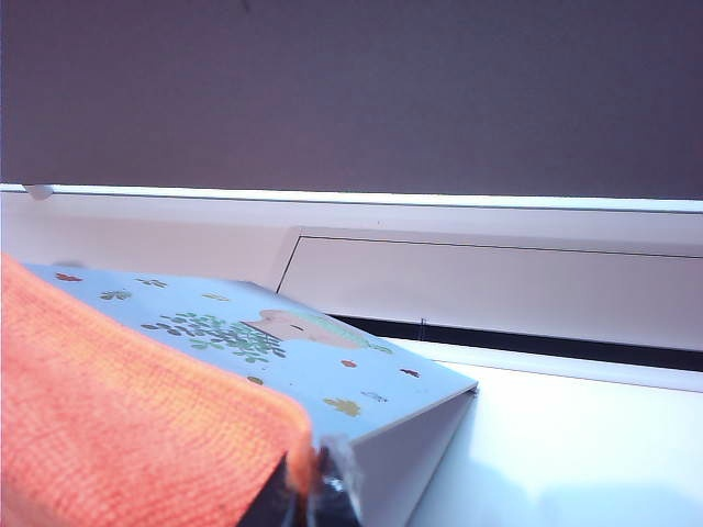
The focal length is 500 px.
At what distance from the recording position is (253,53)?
1.139ft

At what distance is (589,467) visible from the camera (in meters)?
0.28

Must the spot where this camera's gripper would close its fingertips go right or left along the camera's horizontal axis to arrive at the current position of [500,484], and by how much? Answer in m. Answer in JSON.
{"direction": "right", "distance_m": 0.088}

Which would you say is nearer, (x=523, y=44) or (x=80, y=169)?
(x=523, y=44)

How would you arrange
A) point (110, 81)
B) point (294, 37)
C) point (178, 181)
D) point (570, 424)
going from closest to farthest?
point (570, 424)
point (294, 37)
point (110, 81)
point (178, 181)

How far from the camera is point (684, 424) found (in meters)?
0.28

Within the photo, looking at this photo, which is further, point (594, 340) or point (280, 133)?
point (280, 133)

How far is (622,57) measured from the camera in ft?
0.97

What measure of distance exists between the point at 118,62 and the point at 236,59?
0.10m

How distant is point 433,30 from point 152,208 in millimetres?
329

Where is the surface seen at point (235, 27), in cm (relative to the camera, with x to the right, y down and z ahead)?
(-8.1, -15.6, 33.5)

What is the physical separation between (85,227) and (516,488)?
448mm

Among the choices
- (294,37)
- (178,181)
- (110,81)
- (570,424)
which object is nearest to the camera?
(570,424)

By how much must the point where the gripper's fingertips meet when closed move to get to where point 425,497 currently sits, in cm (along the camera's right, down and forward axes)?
(4.7, 9.6, 18.7)

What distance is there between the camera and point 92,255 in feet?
1.54

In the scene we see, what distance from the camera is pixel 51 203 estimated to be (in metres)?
0.53

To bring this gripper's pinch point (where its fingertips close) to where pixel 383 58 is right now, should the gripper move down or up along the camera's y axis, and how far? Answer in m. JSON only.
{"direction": "up", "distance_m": 0.171}

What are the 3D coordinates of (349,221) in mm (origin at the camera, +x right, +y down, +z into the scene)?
(-7, -36, 440)

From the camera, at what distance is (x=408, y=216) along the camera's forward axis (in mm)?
431

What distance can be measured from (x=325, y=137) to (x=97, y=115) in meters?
0.20

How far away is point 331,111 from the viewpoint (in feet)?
1.22

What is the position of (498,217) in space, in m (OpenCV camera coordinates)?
(0.116, -0.036, 0.411)

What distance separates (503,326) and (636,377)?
0.08m

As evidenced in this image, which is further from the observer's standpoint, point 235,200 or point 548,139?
point 235,200

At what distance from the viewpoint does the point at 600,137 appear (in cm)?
34.0

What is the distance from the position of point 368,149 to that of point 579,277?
18.3cm

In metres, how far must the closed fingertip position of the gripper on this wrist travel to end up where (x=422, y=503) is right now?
0.21
